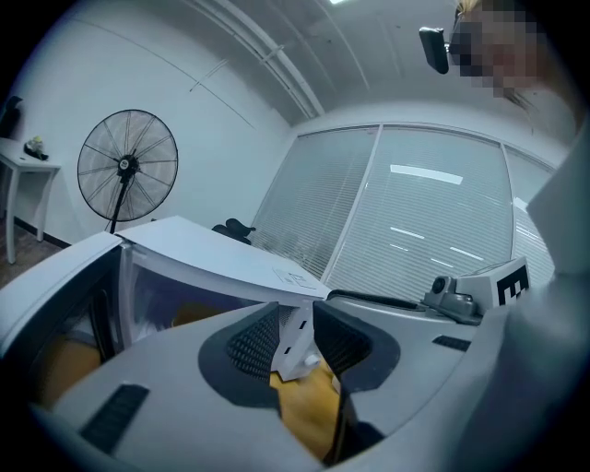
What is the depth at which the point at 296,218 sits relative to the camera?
123.8 centimetres

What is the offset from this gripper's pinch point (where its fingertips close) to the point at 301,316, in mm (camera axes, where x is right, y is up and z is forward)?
(4, -110, 146)

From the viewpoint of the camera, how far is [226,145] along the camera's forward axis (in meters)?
1.28

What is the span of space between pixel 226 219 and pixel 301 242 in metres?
0.92

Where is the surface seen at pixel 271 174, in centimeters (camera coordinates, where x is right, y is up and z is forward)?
(-31.5, 78.9, 171.2)

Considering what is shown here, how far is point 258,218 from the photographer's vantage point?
5.143ft

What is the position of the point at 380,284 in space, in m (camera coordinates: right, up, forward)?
(0.493, -0.288, 0.716)

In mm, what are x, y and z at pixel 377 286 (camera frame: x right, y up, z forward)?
(479, -300, 722)

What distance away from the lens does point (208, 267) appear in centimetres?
16.9

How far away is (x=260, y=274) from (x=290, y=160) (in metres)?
1.63

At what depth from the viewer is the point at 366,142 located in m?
1.03

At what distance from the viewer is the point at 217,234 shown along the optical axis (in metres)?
0.38

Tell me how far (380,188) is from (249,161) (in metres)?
1.42

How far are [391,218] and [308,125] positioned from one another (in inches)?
65.54

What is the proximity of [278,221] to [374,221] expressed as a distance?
86.1cm

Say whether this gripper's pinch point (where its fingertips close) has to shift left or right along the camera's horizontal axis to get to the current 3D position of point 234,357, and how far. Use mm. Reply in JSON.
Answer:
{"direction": "left", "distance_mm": 39}

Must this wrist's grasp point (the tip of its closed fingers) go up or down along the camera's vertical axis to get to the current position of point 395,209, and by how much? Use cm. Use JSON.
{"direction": "up", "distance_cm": 21.8}

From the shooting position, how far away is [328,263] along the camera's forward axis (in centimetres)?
91.8

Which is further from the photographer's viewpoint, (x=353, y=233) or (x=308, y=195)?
(x=308, y=195)

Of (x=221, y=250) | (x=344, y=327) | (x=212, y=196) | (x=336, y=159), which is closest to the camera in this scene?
(x=344, y=327)

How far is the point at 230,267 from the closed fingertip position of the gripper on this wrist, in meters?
0.15

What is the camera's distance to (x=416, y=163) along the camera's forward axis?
747mm

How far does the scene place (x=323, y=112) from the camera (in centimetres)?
147.3

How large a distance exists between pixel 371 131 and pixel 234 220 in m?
1.61

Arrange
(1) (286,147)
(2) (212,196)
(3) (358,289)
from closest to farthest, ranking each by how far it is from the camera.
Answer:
(3) (358,289), (2) (212,196), (1) (286,147)

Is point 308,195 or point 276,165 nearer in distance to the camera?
point 308,195

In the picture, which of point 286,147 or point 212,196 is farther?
point 286,147
